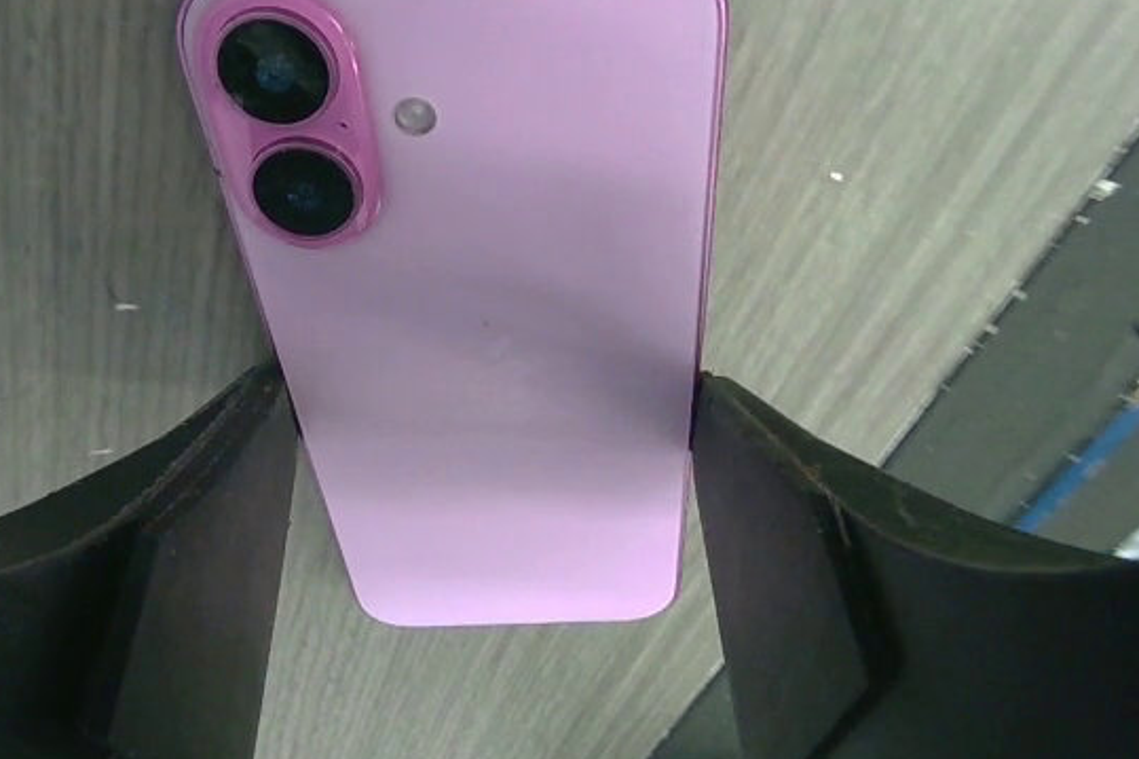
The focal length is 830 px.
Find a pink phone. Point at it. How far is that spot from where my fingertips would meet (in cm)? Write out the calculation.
Where the fingertips would meet: at (496, 385), depth ~ 14.9 cm
Pink phone: at (463, 132), depth ~ 11.1 cm
Forward = object depth - fingertip depth = 11.1 - 14.9 = -3.8 cm
Right of the fingertips ~ -0.4 cm
Down from the fingertips ~ -3.8 cm
Straight-line distance = sqrt(forward**2 + right**2 + down**2) = sqrt((-3.8)**2 + (-0.4)**2 + (-3.8)**2) = 5.4 cm
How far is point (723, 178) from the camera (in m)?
0.144
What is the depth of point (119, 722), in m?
0.072
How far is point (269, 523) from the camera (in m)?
0.119
